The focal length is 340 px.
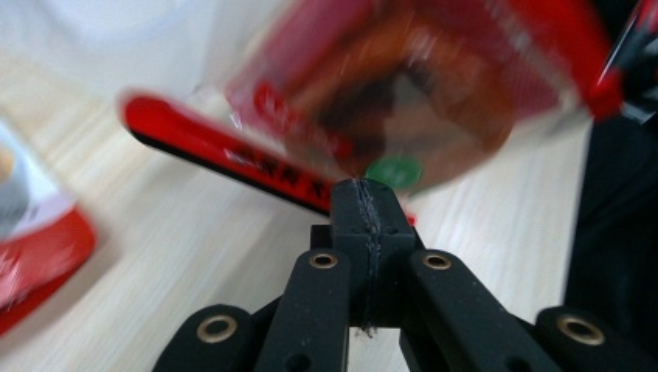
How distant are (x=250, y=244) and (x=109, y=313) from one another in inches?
2.15

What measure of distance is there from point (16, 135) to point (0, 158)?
0.050 feet

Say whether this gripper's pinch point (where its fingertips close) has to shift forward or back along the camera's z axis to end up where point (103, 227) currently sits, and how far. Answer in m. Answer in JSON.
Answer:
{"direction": "forward", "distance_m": 0.019}

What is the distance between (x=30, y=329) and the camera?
0.114m

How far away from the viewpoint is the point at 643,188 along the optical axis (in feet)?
0.884

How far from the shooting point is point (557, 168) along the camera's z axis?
0.591 ft

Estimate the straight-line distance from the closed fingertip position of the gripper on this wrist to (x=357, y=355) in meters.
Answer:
0.057

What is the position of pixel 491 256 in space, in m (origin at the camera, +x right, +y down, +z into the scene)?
(0.073, 0.032, 0.151)

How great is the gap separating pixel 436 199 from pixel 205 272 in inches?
4.23

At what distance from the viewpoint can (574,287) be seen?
0.224 metres

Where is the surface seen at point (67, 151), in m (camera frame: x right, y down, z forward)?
(-0.113, -0.015, 0.144)

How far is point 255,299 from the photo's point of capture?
129mm

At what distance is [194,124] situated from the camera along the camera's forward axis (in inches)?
3.94

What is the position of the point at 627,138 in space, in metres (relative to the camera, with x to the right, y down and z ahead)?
(0.263, -0.042, 0.294)

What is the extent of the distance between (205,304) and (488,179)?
14.3cm

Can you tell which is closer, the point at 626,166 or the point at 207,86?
the point at 207,86

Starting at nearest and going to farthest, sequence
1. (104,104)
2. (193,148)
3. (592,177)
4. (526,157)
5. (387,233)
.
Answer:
(387,233), (193,148), (104,104), (526,157), (592,177)

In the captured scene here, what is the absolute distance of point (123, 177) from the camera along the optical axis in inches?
5.62

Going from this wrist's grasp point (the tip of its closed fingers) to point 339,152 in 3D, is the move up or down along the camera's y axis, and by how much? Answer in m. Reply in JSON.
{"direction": "up", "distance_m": 0.018}

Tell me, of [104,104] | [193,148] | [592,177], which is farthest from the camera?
[592,177]

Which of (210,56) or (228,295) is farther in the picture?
(210,56)

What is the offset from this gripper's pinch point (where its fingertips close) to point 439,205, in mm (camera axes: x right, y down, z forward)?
(43, 2, 46)

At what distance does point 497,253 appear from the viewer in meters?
0.152

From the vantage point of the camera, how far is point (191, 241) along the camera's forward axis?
0.135 metres

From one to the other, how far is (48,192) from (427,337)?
0.468 ft
